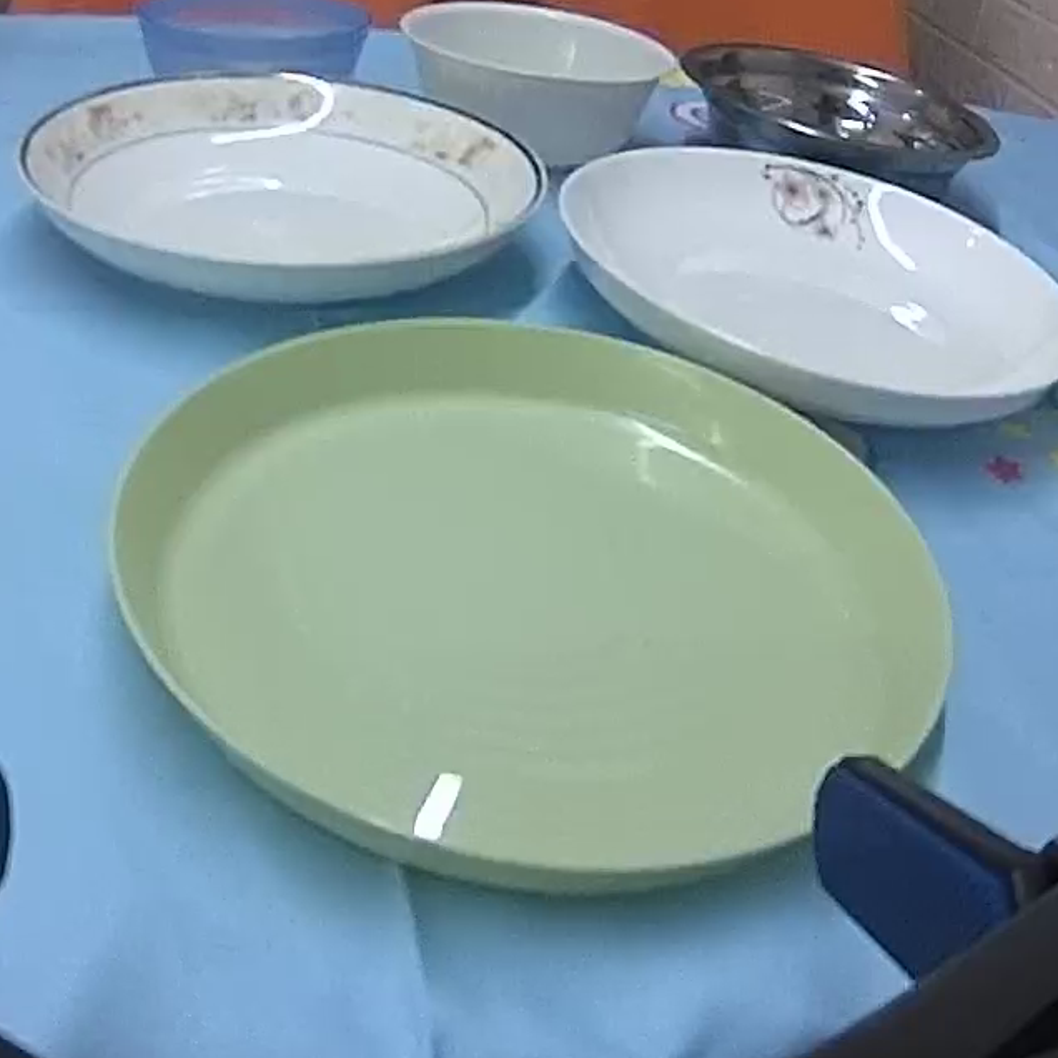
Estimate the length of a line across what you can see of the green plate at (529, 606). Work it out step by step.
Actual span ≈ 17.6 cm
Opposite edges: (118, 503), (939, 709)
Span in pixels = sqrt((939 - 118)^2 + (709 - 503)^2) = 846 px
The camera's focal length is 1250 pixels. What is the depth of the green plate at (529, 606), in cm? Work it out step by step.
Distance = focal length * actual span / span in pixels = 1250 * 17.6 / 846 = 26.0 cm
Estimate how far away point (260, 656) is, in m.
0.248
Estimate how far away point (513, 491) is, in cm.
30.5
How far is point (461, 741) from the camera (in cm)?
23.6
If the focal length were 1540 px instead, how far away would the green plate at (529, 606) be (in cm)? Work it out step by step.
Distance = focal length * actual span / span in pixels = 1540 * 17.6 / 846 = 32.0 cm
